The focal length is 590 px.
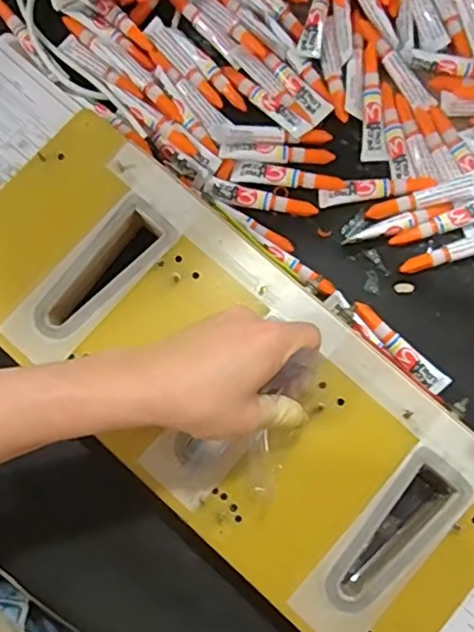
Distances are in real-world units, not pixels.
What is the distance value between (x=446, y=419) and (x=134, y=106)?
1.016 ft

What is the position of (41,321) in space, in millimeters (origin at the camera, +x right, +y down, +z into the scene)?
(-130, 4, 392)

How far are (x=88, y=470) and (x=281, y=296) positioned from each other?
0.597ft

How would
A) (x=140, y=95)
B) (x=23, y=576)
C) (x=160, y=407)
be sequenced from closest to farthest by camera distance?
(x=160, y=407) → (x=23, y=576) → (x=140, y=95)

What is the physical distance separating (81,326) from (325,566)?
222 mm

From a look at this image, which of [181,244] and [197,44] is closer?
[181,244]

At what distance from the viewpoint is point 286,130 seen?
0.450 meters

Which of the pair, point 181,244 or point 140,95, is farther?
point 140,95

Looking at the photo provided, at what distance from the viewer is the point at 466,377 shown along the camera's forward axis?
423 millimetres

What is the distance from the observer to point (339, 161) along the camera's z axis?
45.2 centimetres

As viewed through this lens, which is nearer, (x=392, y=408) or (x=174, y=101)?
(x=392, y=408)

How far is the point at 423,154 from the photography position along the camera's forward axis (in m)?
0.448

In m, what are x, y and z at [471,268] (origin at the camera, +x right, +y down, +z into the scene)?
(0.174, -0.035, 0.441)

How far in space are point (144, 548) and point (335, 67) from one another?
384mm

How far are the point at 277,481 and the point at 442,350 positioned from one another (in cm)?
15.5

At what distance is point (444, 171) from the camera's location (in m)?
0.444

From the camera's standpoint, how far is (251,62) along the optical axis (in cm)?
46.1

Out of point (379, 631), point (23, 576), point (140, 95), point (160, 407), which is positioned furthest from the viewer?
point (140, 95)

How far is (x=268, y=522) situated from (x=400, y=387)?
12.3 centimetres

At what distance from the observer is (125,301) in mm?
397

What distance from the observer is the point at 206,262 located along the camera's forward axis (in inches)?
15.93

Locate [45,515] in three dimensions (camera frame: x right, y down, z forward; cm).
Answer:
(-13.5, 14.1, 41.0)

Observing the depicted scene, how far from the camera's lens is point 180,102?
45.1 cm
